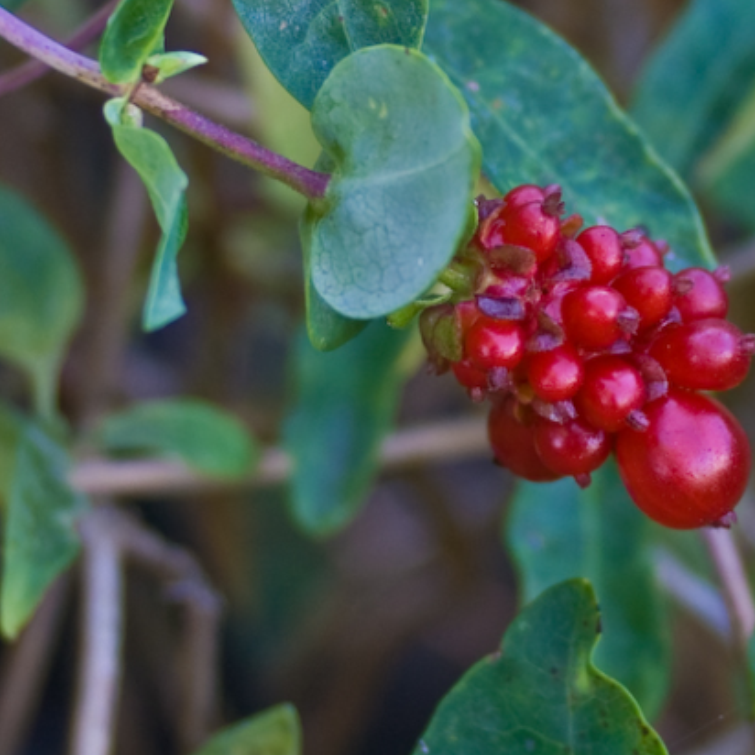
Input: Give the depth of the red berry cluster relative to the camera.
1: 12.0 cm
2: 6.4 cm
Output: 1: 12.0 cm
Input: open gripper how much for the red berry cluster?
Output: 1.6 cm
Input: Tell me the distance between the camera and the red berry seen at column 684, row 460.
1: 102.8 cm
2: 50.1 cm
3: 11.9 cm
4: 24.5 cm
Output: 3: 11.9 cm
